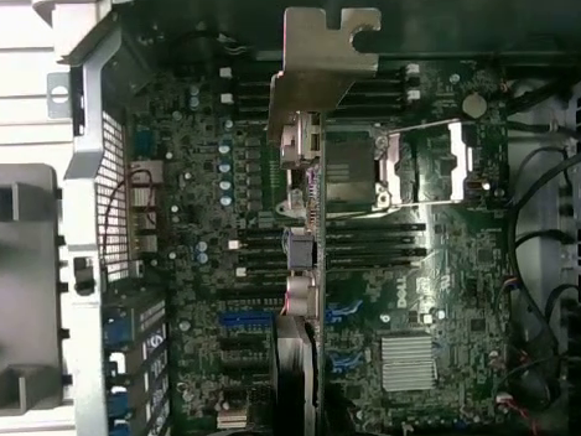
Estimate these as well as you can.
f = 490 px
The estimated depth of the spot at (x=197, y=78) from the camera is 15.7 in.
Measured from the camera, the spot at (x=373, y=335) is 15.7 in away.
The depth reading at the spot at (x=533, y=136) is 16.7 in.
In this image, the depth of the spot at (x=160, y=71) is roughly 15.7 in.
